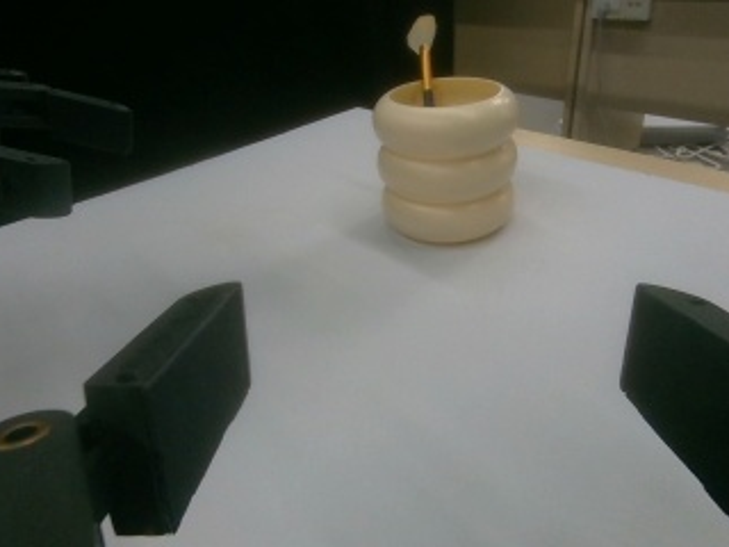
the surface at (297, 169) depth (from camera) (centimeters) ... 50.6
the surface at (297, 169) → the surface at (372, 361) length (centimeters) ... 29.0
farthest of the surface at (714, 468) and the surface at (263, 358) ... surface at (263, 358)
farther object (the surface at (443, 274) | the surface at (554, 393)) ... surface at (443, 274)
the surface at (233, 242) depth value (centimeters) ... 39.5
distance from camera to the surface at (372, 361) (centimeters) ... 27.0
